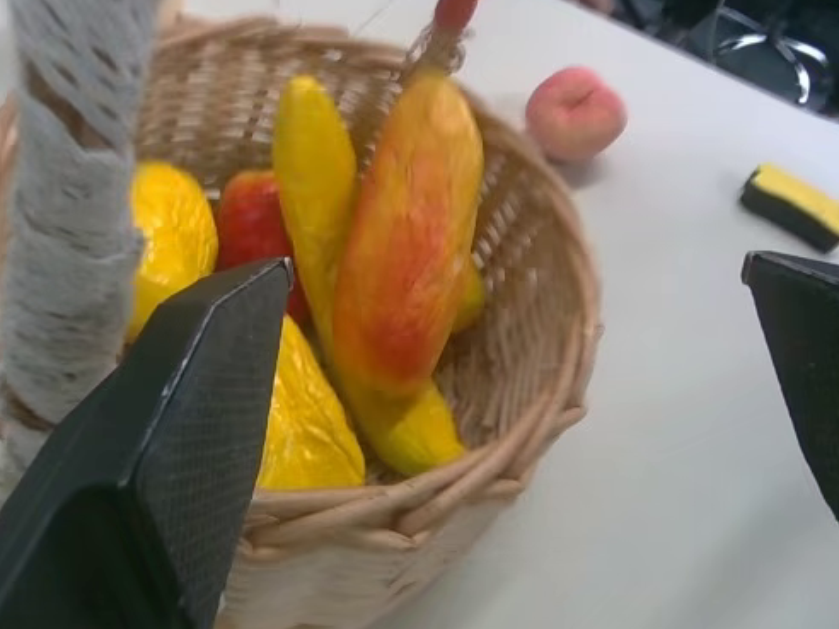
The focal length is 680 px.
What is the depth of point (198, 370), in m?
0.069
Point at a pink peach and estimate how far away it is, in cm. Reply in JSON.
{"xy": [577, 116], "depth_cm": 42.6}
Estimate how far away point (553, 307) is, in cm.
23.1
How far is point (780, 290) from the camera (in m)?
0.092
